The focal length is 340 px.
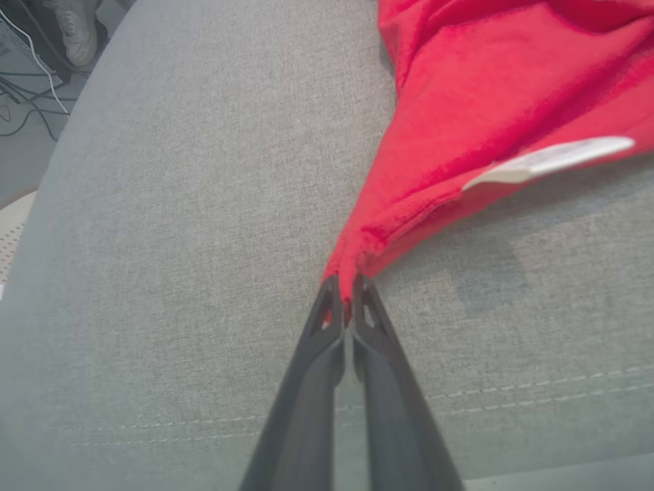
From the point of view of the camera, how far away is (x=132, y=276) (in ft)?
0.553

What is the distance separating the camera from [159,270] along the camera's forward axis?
16.5 cm

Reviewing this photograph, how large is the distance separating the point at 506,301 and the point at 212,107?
0.599 feet

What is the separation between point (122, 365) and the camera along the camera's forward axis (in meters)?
0.156

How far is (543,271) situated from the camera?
0.390ft

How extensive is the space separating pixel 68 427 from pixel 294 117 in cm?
18.1

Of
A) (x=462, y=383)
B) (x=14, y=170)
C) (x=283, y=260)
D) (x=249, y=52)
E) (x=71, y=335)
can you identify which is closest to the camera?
(x=462, y=383)

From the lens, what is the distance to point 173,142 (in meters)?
0.195

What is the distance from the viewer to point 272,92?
187 mm

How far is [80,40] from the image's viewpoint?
110.8cm

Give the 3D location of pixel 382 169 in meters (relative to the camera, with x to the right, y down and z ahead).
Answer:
(0.021, -0.028, 0.125)

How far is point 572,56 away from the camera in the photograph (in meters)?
0.123

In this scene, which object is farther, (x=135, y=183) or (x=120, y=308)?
(x=135, y=183)

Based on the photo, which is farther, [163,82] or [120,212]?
[163,82]

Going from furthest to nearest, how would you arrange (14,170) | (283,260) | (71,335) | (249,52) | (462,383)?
1. (14,170)
2. (249,52)
3. (71,335)
4. (283,260)
5. (462,383)

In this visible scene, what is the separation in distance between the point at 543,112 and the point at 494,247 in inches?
2.17

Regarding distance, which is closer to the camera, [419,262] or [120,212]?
[419,262]

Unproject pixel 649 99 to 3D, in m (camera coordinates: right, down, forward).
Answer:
(0.120, -0.054, 0.112)

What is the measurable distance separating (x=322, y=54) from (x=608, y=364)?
19.7cm

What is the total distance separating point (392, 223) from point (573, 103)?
92 mm

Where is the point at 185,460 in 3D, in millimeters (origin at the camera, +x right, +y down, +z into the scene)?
(-61, 92, 149)

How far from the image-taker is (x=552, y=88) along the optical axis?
4.75 inches

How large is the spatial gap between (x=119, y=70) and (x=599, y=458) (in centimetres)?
36.5
